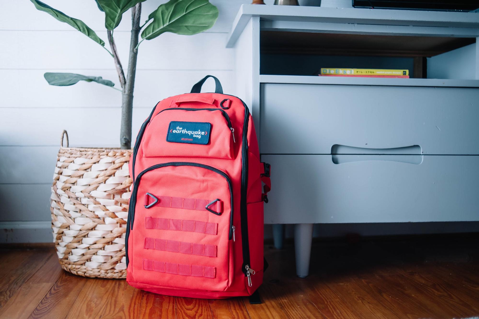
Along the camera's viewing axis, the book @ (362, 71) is 120.4 cm out.
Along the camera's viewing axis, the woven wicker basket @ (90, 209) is 113.5 cm out.
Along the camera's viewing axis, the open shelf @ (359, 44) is 135.5 cm out.
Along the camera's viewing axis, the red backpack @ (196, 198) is 102.1 cm out.
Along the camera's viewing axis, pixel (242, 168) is 102.5 cm out.
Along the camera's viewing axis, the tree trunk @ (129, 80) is 121.8 cm out.
